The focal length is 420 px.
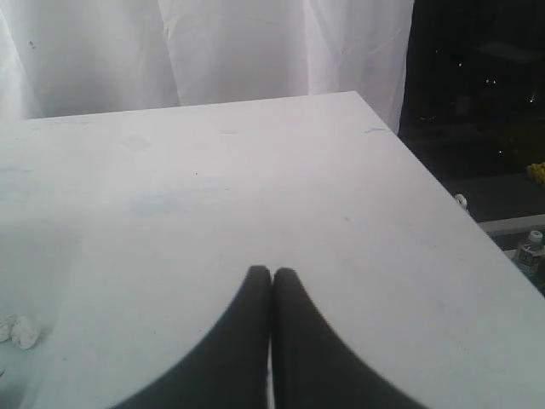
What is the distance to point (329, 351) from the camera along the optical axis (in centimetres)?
7.6

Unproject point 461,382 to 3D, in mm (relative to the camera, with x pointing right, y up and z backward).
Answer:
(122, -128, -275)

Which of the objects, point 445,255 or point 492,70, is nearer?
point 445,255

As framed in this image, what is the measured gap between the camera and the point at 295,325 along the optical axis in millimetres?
85

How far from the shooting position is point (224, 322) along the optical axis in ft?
0.280

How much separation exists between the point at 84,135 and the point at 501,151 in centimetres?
169.5

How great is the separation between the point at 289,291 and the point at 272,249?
295mm

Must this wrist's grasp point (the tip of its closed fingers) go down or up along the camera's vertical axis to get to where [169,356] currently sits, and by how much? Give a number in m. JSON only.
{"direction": "down", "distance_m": 0.092}

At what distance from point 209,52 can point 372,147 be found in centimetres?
36.6

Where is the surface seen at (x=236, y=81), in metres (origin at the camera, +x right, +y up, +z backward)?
(-0.067, 0.191, -0.779)

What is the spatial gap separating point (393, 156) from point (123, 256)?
33.1 centimetres

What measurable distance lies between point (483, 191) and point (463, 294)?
1.374 meters

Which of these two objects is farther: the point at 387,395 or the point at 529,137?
the point at 529,137

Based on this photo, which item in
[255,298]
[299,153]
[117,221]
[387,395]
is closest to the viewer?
[387,395]

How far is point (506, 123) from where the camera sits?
1908 millimetres

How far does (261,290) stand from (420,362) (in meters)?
0.236

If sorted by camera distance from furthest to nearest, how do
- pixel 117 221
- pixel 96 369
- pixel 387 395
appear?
pixel 117 221
pixel 96 369
pixel 387 395

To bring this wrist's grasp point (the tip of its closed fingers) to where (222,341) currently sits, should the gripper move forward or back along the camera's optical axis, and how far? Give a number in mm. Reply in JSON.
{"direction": "back", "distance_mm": 42}

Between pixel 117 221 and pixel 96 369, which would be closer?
pixel 96 369

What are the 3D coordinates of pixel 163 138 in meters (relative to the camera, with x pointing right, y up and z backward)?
(-0.157, 0.066, -0.603)

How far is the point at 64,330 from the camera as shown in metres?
0.331

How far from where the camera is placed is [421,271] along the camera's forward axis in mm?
358

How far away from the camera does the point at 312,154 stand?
1.759ft

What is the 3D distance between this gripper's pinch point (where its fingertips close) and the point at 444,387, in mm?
213

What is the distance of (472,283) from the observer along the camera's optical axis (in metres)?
0.344

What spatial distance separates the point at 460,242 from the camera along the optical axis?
38.5 centimetres

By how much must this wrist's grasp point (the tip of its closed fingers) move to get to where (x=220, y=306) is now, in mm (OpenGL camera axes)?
(-41, -67, -221)
